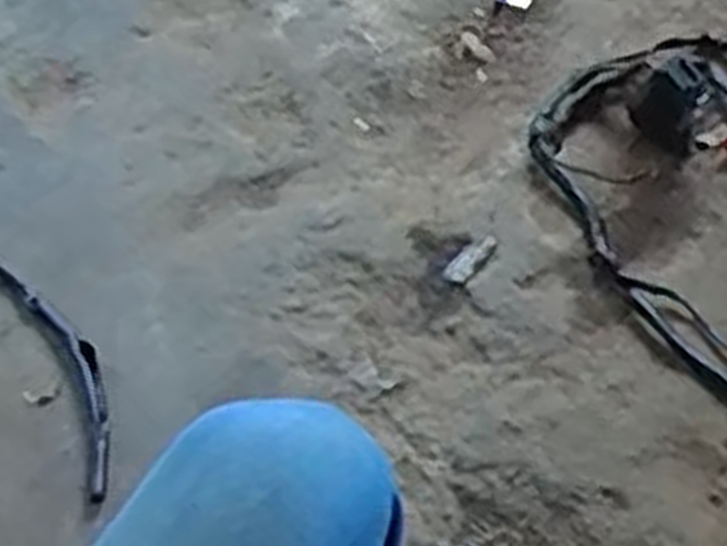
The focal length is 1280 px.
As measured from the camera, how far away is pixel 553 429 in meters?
0.943

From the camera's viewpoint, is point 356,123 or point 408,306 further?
point 356,123

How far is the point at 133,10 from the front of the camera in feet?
4.080

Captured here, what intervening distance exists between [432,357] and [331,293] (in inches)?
3.96

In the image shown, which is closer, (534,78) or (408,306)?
(408,306)

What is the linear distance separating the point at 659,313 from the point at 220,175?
397 millimetres

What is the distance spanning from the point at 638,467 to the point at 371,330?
23.6 cm

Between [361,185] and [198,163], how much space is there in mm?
145

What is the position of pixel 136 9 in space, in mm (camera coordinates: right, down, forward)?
(-215, -252, 1244)

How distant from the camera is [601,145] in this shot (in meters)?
1.104

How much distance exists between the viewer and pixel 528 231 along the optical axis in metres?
1.056

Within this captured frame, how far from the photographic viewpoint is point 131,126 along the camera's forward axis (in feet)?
3.802

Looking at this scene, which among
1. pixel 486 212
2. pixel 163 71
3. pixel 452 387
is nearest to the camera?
pixel 452 387

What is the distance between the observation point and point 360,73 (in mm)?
1192

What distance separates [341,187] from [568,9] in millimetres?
304

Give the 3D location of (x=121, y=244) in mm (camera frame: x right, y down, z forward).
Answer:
(-199, -24, 1077)

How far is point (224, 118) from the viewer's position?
3.796 ft

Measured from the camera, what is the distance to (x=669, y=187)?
107.5 centimetres

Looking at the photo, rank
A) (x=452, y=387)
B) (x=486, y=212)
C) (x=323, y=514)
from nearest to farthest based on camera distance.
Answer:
(x=323, y=514)
(x=452, y=387)
(x=486, y=212)

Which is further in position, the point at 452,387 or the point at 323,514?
the point at 452,387

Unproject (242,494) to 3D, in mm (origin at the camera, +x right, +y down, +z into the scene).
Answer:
(-47, 87, 504)

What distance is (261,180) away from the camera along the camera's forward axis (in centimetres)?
111.5

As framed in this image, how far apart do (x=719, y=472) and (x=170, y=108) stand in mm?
586
